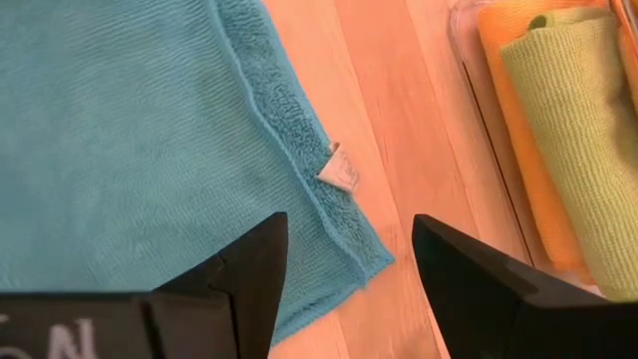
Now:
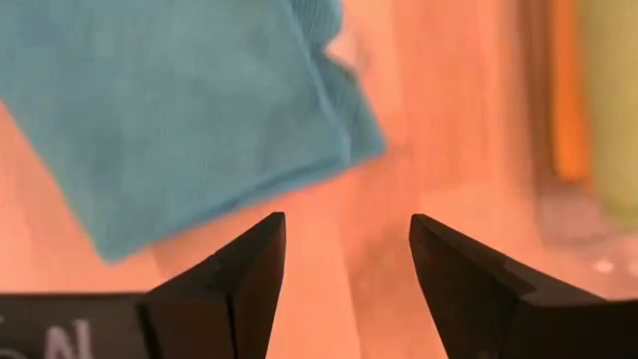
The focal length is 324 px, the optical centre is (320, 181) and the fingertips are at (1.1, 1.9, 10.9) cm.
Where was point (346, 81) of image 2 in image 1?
[342, 201]
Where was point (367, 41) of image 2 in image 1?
[356, 166]
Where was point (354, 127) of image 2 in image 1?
[358, 243]
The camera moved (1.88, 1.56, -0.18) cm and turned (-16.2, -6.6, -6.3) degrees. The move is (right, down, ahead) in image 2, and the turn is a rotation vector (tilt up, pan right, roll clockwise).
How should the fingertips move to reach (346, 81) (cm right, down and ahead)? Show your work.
In image 1: (342, 201)
Lens distortion: small
With the camera's turn undone = (342, 201) rotated by (16.2, 6.6, 6.3) degrees = (384, 112)
Parallax in x = 384 − 346 = 38 px
Pixels from centre = 384 − 320 = 64 px
Depth = (focal length × move right − pixels from centre × move ahead) / parallax = (324 × 1.88 − 64 × (-0.18)) / 38 = (609.12 − (-11.52)) / 38 = 620.64 / 38 = 16.3 cm
Right of the camera = (x − centre x) × depth / focal length = (346 − 320) × 16.3 / 324 = 1.3 cm
Down from the camera = (y − centre y) × depth / focal length = (81 − 181) × 16.3 / 324 = -5.0 cm
From the fingertips = (right, down, depth) − fingertips = (1.3, -5.0, 16.3) − (1.1, 1.9, 10.9) = (0.2, -6.9, 5.4) cm
If I closed now, would that point be between the fingertips? no
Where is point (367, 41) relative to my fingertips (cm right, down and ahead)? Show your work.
In image 1: (356, 166)
Lens distortion: small
With the camera's turn undone = (356, 166) rotated by (16.2, 6.6, 6.3) degrees = (405, 76)
Parallax in x = 405 − 367 = 38 px
Pixels from centre = 405 − 320 = 85 px
Depth = (focal length × move right − pixels from centre × move ahead) / parallax = (324 × 1.88 − 85 × (-0.18)) / 38 = (609.12 − (-15.3)) / 38 = 624.42 / 38 = 16.4 cm
Right of the camera = (x − centre x) × depth / focal length = (367 − 320) × 16.4 / 324 = 2.4 cm
Down from the camera = (y − centre y) × depth / focal length = (41 − 181) × 16.4 / 324 = -7.1 cm
From the fingertips = (right, down, depth) − fingertips = (2.4, -7.1, 16.4) − (1.1, 1.9, 10.9) = (1.3, -9.0, 5.5) cm
If I closed now, would that point be between the fingertips? no
